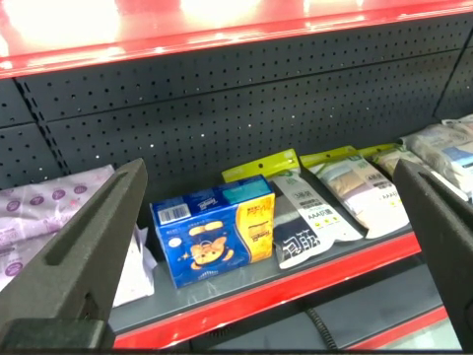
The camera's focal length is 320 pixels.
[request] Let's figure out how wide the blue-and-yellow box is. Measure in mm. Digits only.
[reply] 159
